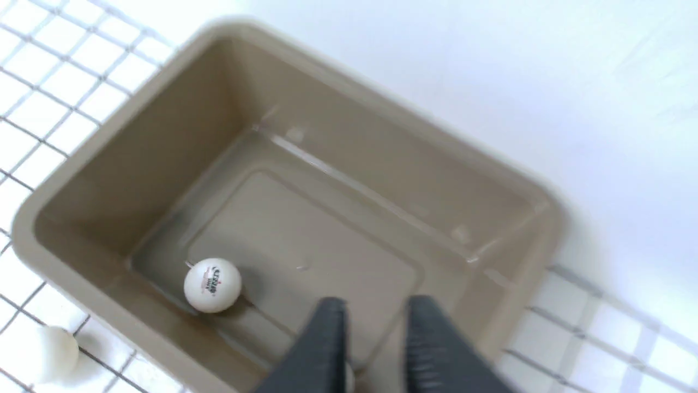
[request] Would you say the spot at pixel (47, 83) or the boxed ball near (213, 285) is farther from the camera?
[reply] spot at pixel (47, 83)
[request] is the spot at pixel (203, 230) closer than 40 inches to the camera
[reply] yes
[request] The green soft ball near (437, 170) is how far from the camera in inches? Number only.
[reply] green soft ball not visible
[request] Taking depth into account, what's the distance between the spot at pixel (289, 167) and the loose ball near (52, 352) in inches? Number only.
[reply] 8.7
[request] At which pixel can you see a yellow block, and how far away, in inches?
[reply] not in frame
